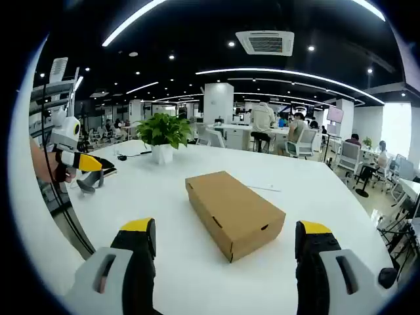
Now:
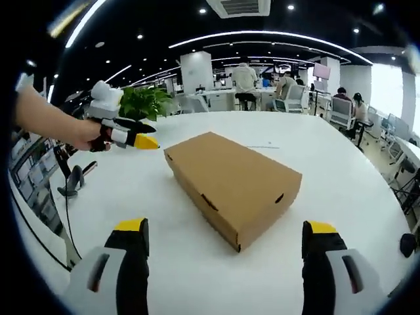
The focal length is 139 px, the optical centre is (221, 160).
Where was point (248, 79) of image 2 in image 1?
[265, 119]
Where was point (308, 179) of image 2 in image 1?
[297, 219]
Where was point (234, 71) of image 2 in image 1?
[253, 109]
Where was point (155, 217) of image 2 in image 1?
[169, 228]
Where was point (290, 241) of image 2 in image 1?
[270, 262]
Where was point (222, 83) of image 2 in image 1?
[241, 117]
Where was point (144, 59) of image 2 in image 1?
[171, 79]
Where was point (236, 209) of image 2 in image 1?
[234, 229]
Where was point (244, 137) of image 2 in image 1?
[251, 178]
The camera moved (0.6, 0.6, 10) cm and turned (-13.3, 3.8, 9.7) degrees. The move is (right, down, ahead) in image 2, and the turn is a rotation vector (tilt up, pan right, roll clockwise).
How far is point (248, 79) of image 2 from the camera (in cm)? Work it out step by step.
Same point in image 1: (265, 119)
Lens distortion: too large to triangulate
Depth by eye ≈ 224.4 cm
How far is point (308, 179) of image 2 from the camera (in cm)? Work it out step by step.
Same point in image 1: (297, 219)
Lens distortion: too large to triangulate
Depth by eye ≈ 32.3 cm
